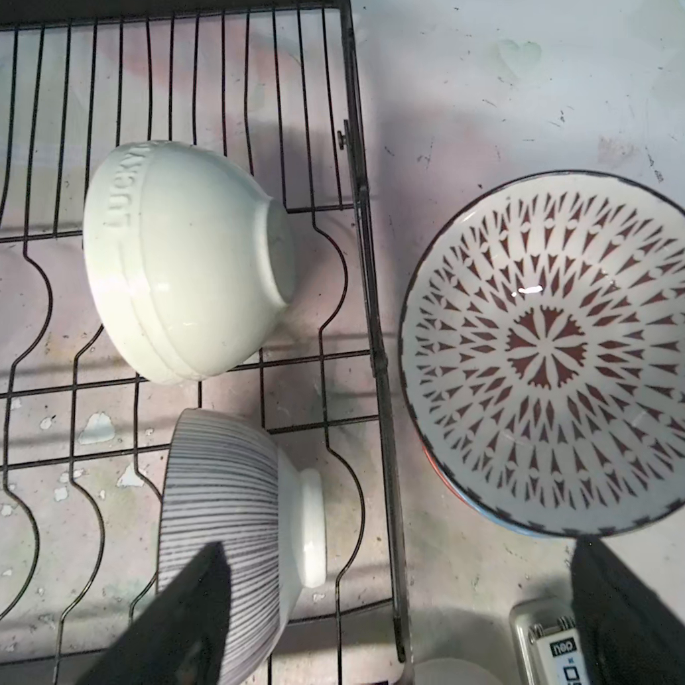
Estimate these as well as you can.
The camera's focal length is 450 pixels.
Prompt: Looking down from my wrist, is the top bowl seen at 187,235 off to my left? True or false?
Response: True

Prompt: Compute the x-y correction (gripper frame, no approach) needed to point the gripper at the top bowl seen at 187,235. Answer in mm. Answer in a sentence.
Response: The in-plane displacement from the gripper axis to the top bowl seen at 187,235 amounts to 84mm to the left and 28mm up.

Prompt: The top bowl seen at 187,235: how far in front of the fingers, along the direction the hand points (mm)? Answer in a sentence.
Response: The remaining forward travel before the fingers are even with the top bowl seen at 187,235 is 117mm.

